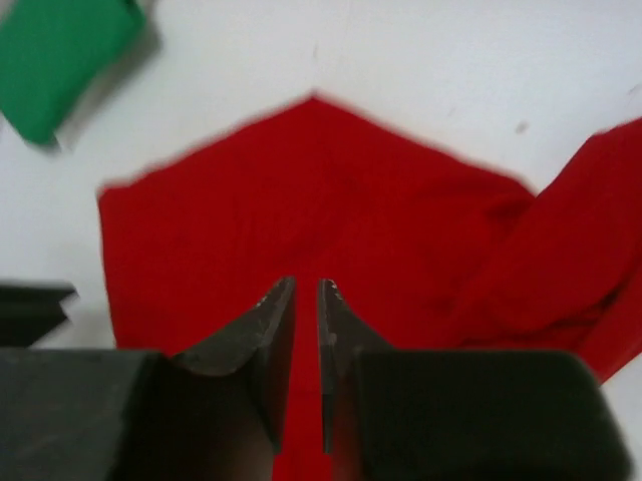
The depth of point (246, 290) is 36.9 centimetres.
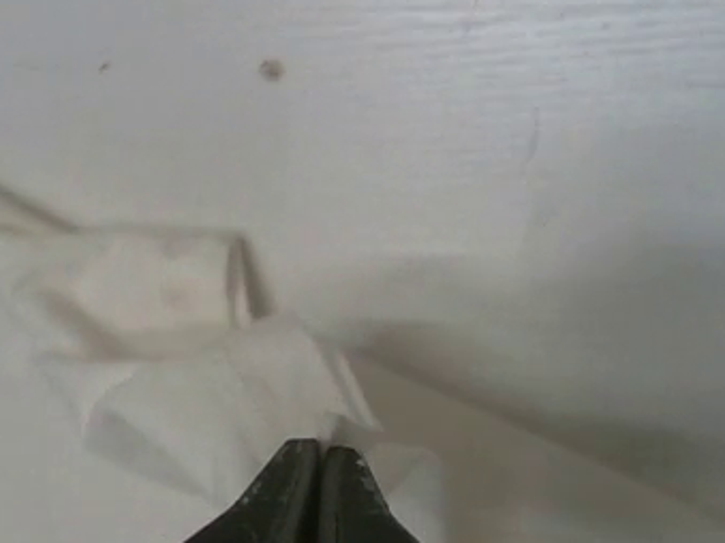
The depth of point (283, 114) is 24.3 centimetres.
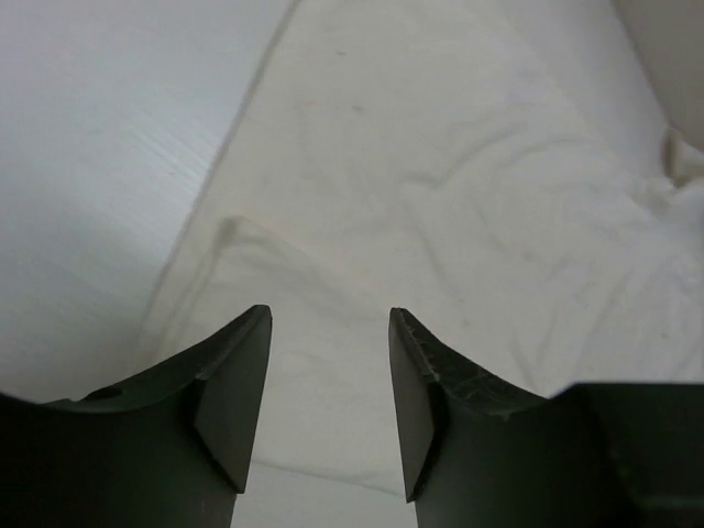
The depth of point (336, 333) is 27.2 centimetres.
